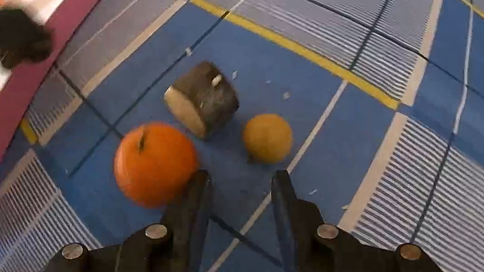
To slide the orange at pixel column 155, row 163 away from the small yellow fruit at pixel column 268, row 138, which way do I push it, left or right, from the camera's view? left
If you edit the photo so the orange at pixel column 155, row 163 and the small yellow fruit at pixel column 268, row 138 trade places, would the small yellow fruit at pixel column 268, row 138 then be on the right or left of the orange at pixel column 155, row 163? left
